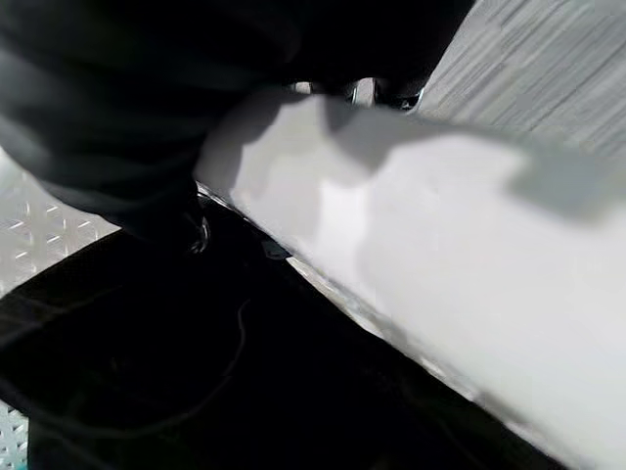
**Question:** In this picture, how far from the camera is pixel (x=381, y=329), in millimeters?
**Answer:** 63 mm.

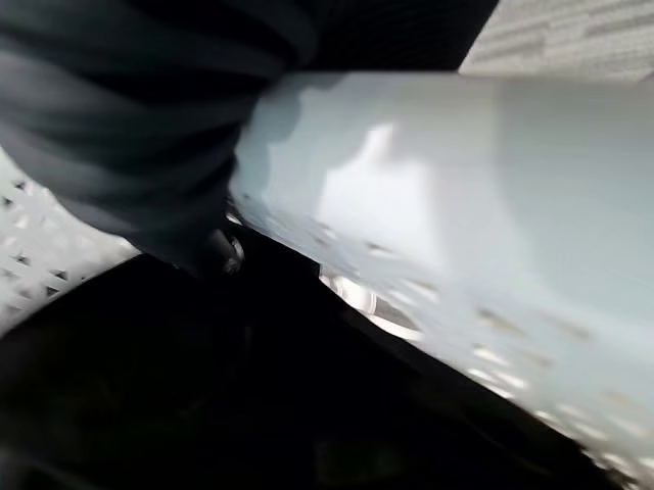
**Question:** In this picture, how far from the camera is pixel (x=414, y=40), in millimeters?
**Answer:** 68 mm.

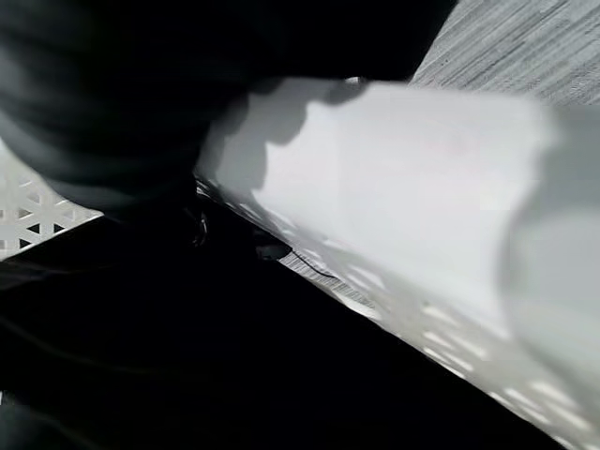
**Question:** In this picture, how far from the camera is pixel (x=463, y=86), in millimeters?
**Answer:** 693 mm.

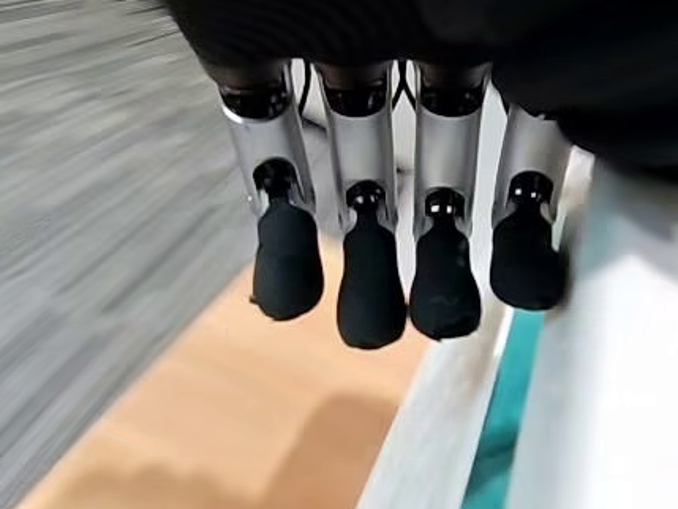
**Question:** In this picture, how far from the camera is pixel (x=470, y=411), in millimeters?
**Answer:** 101 mm.

